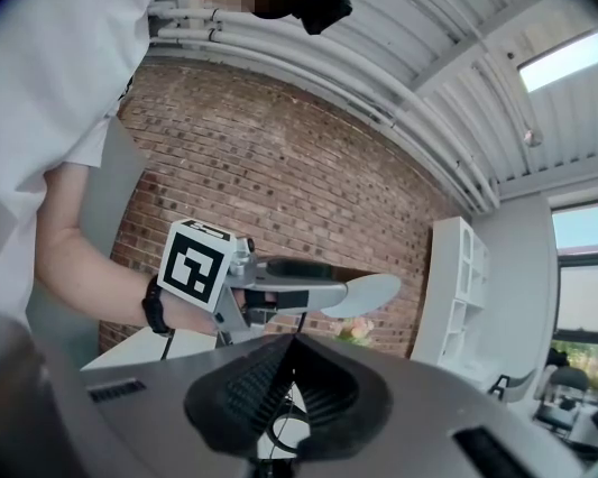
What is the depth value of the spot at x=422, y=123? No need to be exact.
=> Roughly 1192 mm.
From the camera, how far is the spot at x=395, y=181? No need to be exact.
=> Roughly 1281 mm.
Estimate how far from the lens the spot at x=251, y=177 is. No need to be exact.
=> Roughly 891 mm.
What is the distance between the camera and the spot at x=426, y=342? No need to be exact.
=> Roughly 1029 mm.
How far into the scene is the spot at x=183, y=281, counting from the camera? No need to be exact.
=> Roughly 134 mm.
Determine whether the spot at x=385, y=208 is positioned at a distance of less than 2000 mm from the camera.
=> Yes.
